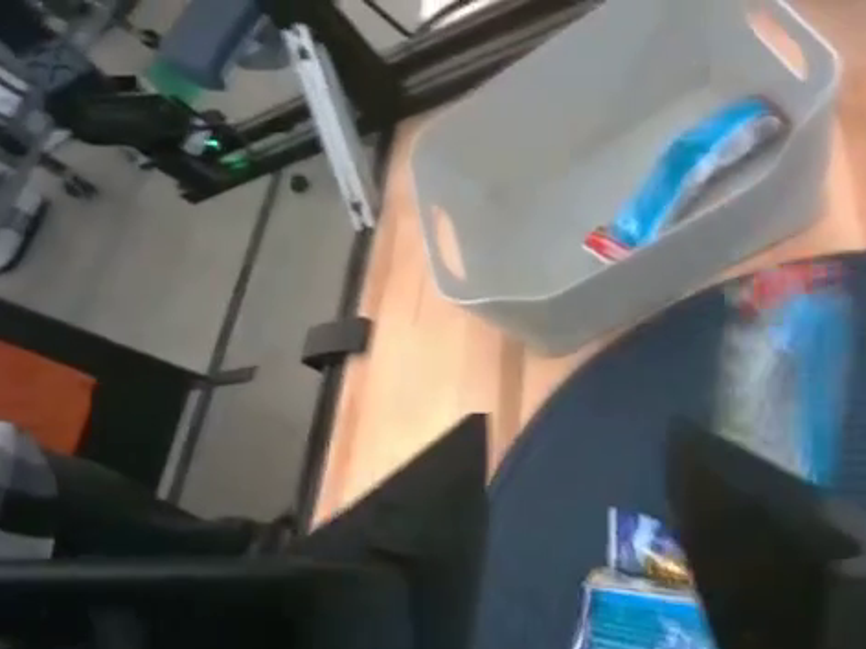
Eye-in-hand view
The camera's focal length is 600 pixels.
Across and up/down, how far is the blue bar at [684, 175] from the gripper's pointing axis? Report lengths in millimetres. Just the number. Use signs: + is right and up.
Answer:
76, 24
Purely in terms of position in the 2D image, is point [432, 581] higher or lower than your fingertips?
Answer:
lower
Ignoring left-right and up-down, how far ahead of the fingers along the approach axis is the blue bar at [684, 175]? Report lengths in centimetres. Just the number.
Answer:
22.9
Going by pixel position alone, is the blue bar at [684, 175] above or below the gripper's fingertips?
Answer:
above
